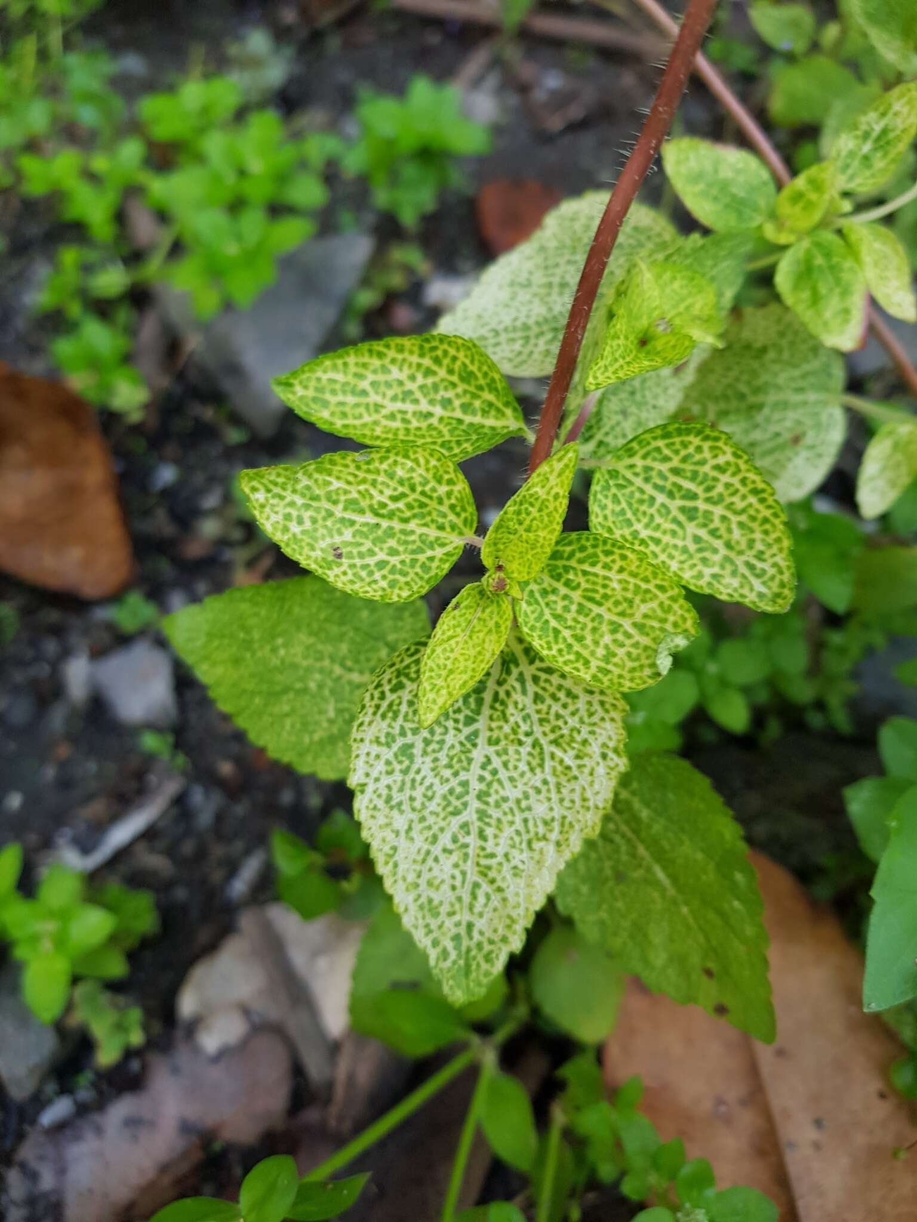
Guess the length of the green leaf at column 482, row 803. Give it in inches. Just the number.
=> 1.8
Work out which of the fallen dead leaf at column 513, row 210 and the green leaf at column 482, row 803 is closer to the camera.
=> green leaf
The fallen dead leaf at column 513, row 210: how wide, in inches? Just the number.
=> 0.6
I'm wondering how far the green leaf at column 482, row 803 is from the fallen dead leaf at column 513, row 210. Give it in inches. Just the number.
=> 7.6
